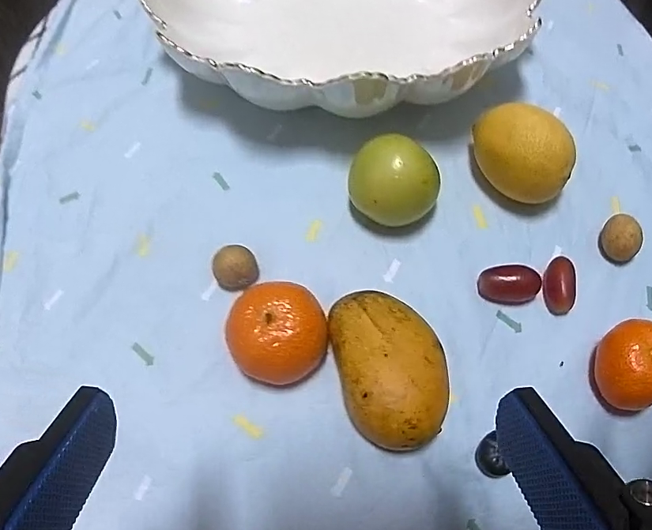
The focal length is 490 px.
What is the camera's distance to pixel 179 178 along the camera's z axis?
0.289m

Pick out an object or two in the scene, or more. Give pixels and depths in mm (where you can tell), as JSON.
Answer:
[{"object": "blueberry", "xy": [488, 453]}, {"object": "tangerine", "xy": [277, 331], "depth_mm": 208}, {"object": "light blue cloth", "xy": [122, 224], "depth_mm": 274}, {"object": "green apple", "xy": [392, 179], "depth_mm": 237}, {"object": "mango", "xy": [390, 366], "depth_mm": 200}, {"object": "yellow citrus", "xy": [523, 152], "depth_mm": 237}]

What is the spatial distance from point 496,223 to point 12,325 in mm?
290

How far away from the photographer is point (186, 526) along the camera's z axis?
0.198m

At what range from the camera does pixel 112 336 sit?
242 mm

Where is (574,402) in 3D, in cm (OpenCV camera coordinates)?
(12.7, 7.0, 21.9)

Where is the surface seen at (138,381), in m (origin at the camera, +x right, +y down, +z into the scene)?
(-0.095, 0.060, 0.231)

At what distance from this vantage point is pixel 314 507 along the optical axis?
0.664 ft

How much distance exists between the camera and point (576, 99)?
308mm

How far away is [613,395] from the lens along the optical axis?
203 mm

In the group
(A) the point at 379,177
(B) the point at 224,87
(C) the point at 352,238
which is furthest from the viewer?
(B) the point at 224,87

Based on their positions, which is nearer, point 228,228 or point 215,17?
point 228,228

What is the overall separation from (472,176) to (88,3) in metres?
0.389

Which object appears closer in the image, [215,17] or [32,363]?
[32,363]

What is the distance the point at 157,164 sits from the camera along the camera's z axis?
294 millimetres

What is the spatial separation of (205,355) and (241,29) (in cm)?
25.2

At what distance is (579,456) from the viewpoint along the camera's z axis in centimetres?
7.9

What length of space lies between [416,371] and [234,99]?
0.222 metres
